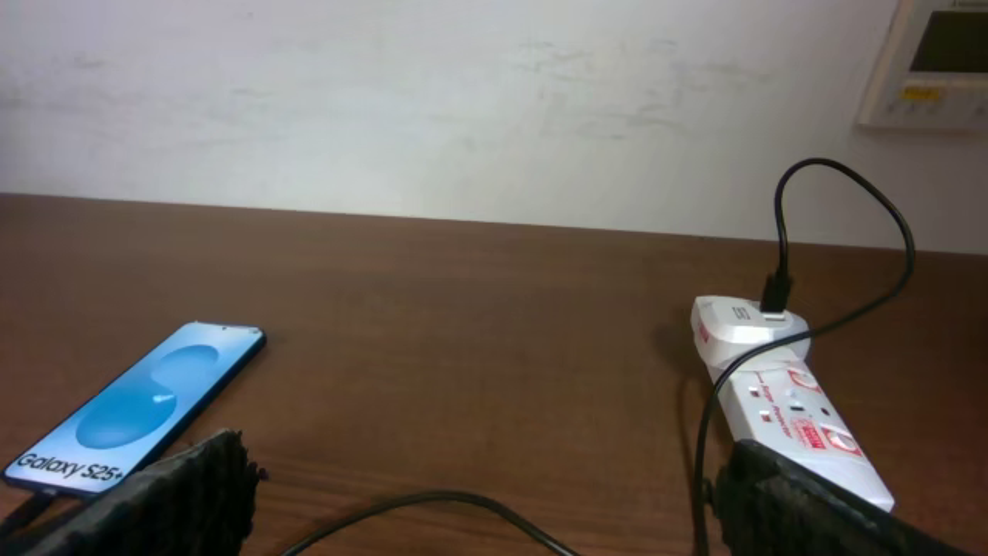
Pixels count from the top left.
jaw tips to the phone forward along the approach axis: 16.7 centimetres
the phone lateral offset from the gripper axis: 23.2 centimetres to the left
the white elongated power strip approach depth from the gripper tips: 17.6 centimetres
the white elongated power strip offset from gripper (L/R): 18.0 centimetres to the right
